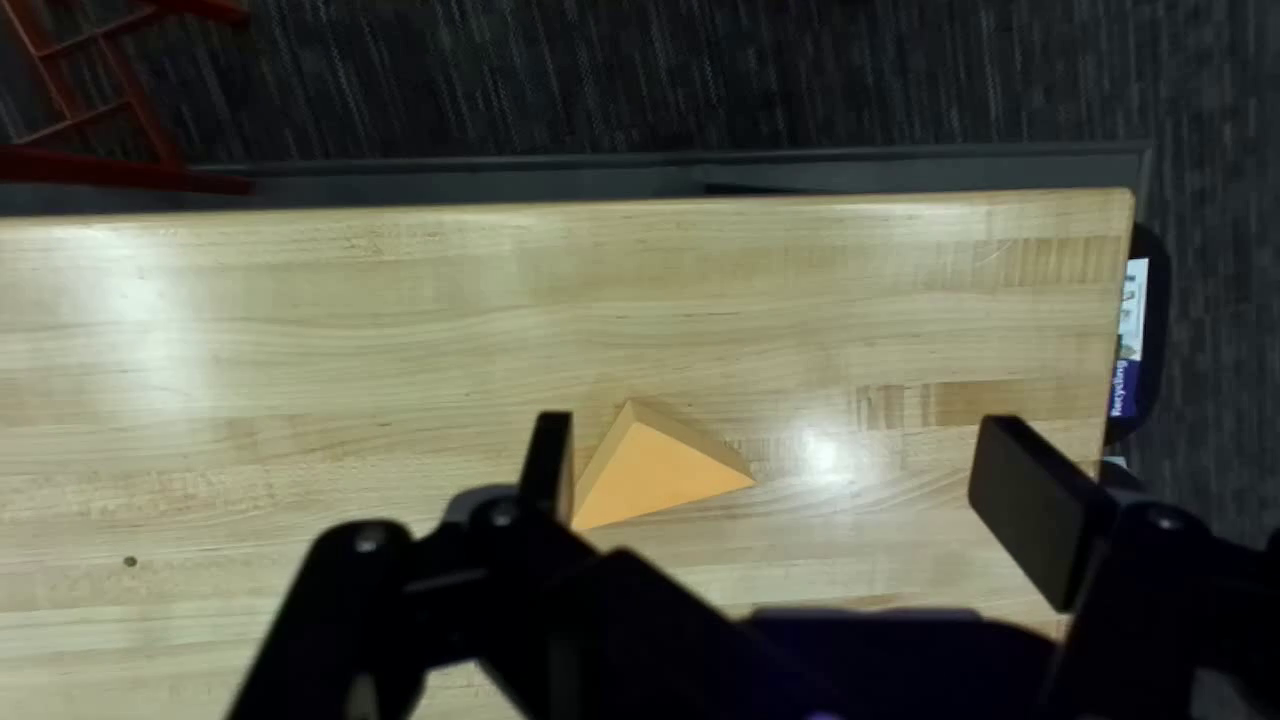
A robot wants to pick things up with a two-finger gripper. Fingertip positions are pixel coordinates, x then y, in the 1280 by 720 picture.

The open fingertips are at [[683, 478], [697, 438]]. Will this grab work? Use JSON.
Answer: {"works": false, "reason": "too_narrow"}

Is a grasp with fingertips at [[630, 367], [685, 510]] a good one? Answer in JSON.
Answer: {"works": true}

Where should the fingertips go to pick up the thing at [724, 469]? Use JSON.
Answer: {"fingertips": [[637, 366], [674, 512]]}

